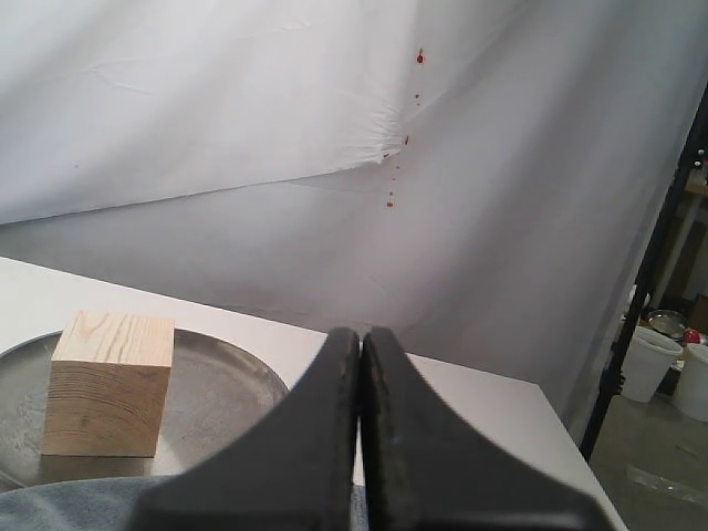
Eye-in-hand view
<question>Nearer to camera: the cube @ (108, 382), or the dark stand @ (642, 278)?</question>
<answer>the cube</answer>
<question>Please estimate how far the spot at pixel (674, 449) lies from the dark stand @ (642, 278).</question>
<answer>1.732 m</answer>
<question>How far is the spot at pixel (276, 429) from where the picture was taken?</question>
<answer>0.074 m</answer>
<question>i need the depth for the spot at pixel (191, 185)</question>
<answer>0.939 m</answer>
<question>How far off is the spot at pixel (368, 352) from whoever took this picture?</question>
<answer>0.103 m</answer>
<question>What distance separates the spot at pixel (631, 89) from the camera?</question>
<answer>0.923 m</answer>
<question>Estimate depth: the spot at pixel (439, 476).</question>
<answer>0.061 m</answer>
